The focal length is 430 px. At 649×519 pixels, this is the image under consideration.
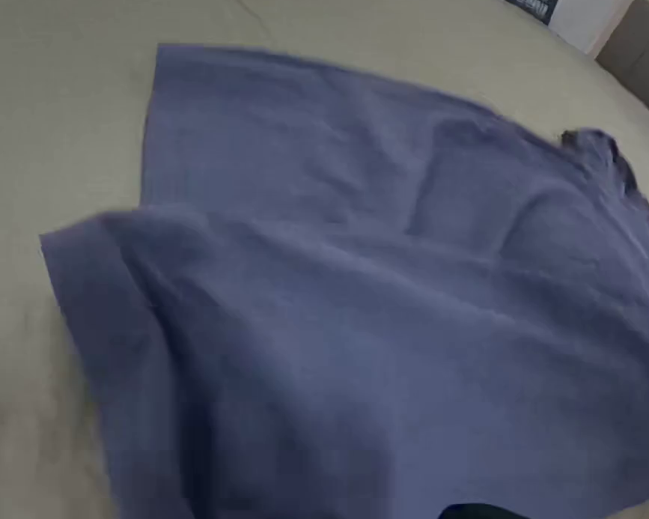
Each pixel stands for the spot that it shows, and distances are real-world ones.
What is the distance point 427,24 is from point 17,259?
0.563 metres

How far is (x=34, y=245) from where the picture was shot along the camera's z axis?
0.157 m

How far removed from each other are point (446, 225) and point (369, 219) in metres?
0.053

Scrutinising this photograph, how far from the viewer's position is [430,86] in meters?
0.381

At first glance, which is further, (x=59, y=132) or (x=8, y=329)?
(x=59, y=132)

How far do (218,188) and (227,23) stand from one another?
19.9cm

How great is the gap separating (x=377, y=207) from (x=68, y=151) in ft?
0.570

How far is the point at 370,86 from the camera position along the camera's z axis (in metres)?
0.320

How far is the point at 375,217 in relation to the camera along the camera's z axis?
0.242m

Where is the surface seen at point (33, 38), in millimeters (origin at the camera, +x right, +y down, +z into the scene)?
(-200, -175, 238)

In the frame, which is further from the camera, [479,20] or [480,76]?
[479,20]

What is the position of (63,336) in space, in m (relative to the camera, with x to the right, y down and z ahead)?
(-0.101, 0.029, 0.142)

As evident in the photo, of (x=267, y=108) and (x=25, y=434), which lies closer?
(x=25, y=434)

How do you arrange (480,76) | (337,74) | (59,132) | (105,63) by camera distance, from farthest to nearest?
(480,76) > (337,74) > (105,63) > (59,132)

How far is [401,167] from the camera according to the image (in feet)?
0.902

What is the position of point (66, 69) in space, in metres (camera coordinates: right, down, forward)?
(-0.159, -0.132, 0.227)

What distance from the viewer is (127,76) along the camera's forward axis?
0.240 meters

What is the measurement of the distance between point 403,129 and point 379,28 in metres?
0.207

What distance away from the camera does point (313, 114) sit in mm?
275

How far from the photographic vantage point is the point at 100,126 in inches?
8.20

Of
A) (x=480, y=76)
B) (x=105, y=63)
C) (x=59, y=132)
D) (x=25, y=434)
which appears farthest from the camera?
(x=480, y=76)

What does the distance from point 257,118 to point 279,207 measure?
73mm

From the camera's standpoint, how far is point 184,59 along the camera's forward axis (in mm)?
270
